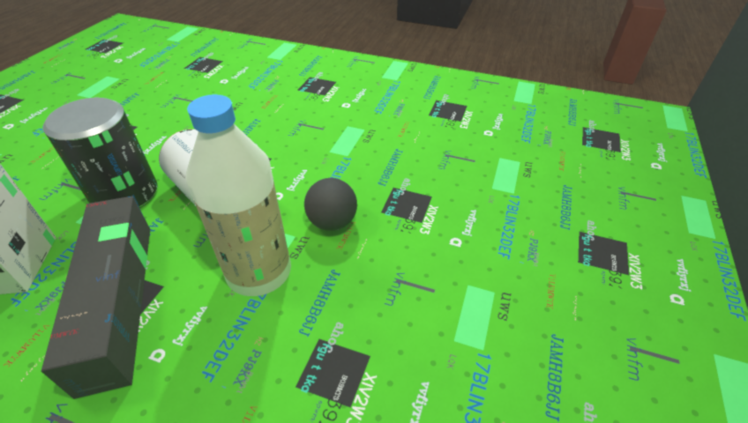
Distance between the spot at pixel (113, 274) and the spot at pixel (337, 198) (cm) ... 20.8
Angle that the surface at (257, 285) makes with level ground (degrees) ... 89
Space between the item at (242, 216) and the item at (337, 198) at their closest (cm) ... 3.5
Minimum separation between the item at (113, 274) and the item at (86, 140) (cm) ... 3.0
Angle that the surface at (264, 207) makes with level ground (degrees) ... 90
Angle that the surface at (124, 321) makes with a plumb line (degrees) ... 0
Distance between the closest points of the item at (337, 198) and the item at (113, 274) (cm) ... 16.5
